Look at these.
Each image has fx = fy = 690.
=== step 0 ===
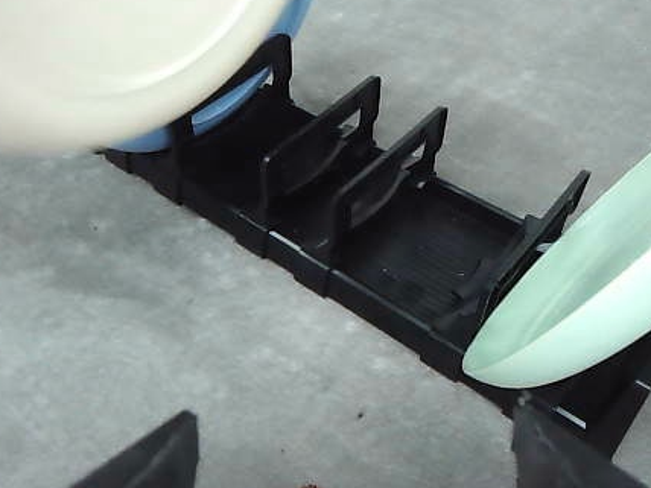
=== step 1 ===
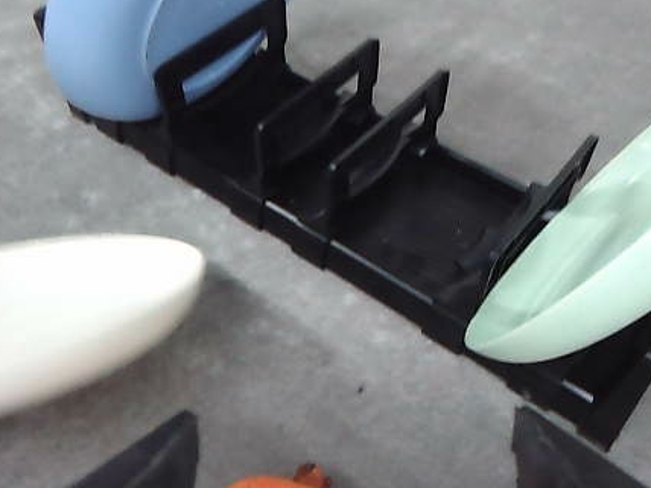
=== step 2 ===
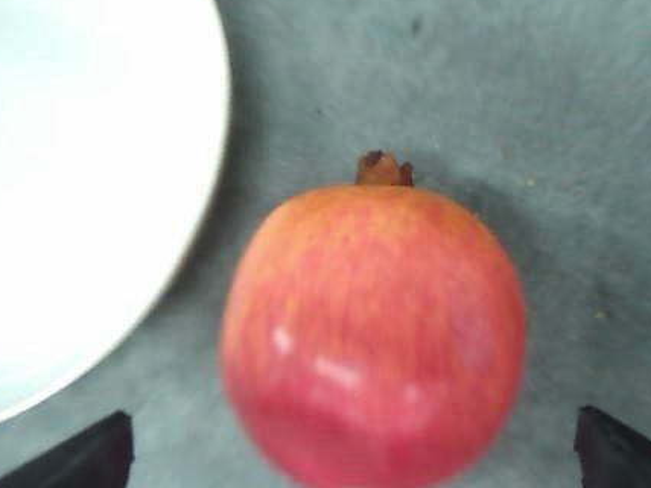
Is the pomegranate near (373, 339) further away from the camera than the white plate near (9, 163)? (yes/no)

No.

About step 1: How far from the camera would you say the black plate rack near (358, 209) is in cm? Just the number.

40

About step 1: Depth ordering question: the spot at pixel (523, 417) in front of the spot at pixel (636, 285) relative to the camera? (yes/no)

Yes.

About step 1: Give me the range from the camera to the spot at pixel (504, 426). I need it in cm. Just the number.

33

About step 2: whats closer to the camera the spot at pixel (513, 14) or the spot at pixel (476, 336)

spot at pixel (476, 336)

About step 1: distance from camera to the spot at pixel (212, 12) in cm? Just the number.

40

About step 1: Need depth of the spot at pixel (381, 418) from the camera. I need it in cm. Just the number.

33

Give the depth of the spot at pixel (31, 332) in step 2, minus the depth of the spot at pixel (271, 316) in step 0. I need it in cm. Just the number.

-16

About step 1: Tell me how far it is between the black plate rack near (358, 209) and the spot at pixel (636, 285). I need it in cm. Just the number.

21

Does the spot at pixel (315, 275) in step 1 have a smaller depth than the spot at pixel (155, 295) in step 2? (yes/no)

No.

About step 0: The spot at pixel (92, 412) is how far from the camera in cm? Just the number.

36

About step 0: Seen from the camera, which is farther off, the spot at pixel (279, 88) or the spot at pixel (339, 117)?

spot at pixel (279, 88)

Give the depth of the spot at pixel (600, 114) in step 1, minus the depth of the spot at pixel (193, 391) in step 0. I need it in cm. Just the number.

11

